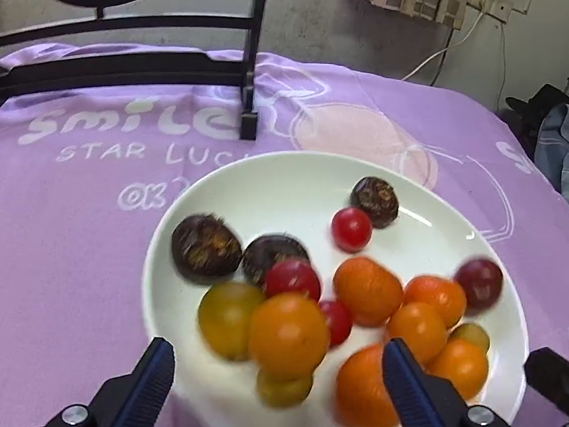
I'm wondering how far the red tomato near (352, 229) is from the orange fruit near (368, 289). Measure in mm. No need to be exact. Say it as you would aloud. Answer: Sixty-two millimetres
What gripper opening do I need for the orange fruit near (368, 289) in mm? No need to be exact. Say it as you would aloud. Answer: Forty-two millimetres
